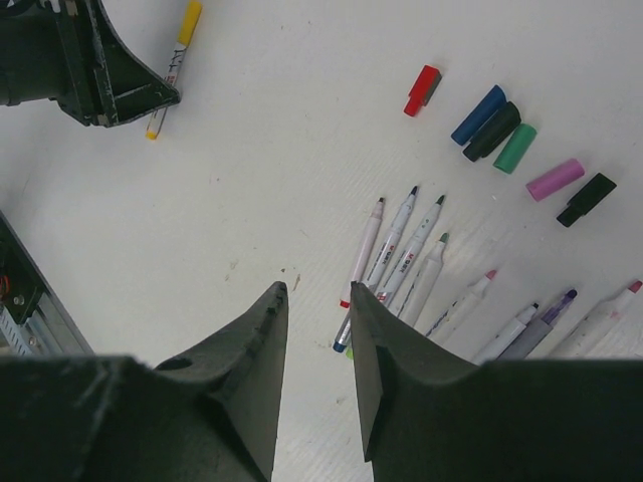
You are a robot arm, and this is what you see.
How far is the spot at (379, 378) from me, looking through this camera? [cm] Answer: 7
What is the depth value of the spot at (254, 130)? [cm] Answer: 35
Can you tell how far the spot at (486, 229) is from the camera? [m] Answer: 0.26
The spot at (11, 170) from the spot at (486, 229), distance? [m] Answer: 0.61
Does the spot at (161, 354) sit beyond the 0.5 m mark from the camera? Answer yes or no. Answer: No.
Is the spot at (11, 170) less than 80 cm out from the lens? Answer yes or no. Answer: Yes.
